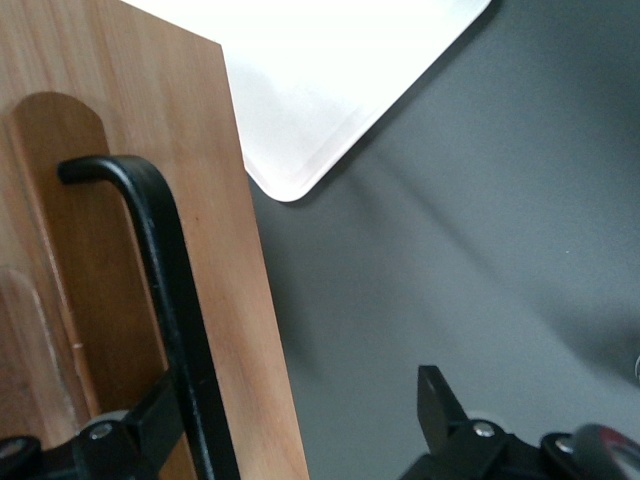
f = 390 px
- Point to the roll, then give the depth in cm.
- no roll visible
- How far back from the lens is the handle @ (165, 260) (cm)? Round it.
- approximately 11 cm
